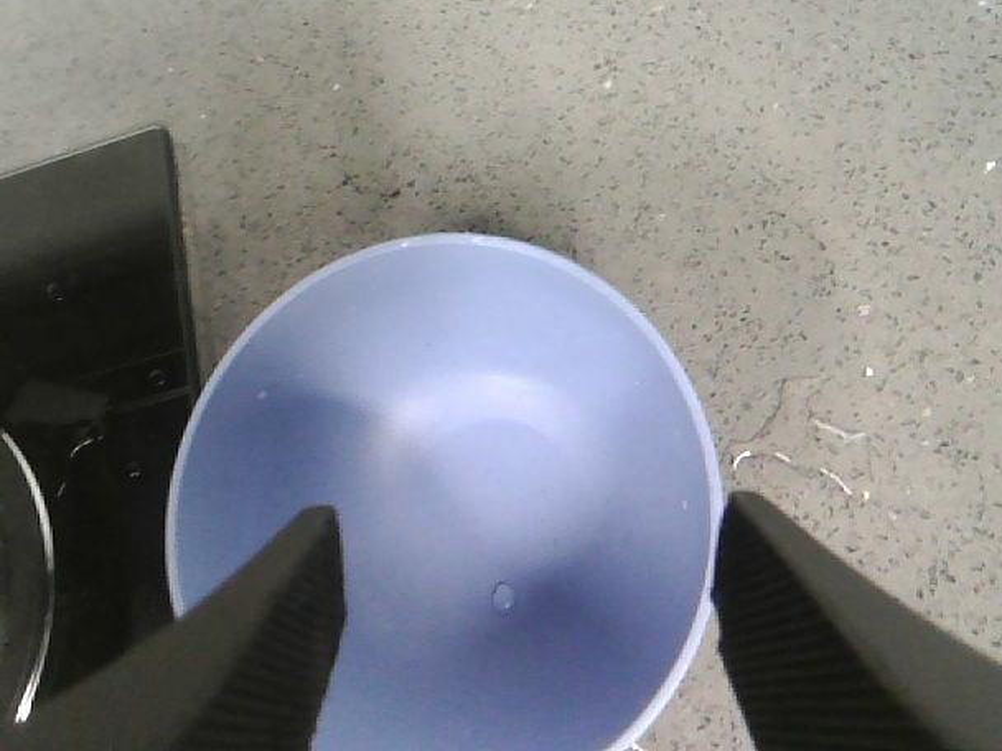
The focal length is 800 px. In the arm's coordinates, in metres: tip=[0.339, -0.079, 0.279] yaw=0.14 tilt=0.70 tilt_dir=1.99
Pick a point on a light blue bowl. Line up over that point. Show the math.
Light blue bowl: pixel (496, 422)
Spot straight below the gripper: (637, 573)
Gap right in the image ≈ -0.047 m
Gap up in the image ≈ 0.052 m
Image right, in the arm's axes = (cos(yaw), sin(yaw)) = (cos(0.14), sin(0.14)) = (0.990, 0.140)
Image up, in the arm's axes = (-sin(yaw), cos(yaw)) = (-0.140, 0.990)
Move = gap right · image right + gap up · image up = -0.047 · (0.990, 0.140) + 0.052 · (-0.140, 0.990) = (-0.054, 0.045) m
Target = tip + move = (0.339, -0.079) + (-0.054, 0.045) = (0.285, -0.034) m
Length of the move = √((-0.054)² + 0.045²) = 0.070 m
Lined up to begin with (within 0.02 m)? 0.070 ≥ 0.02, so no
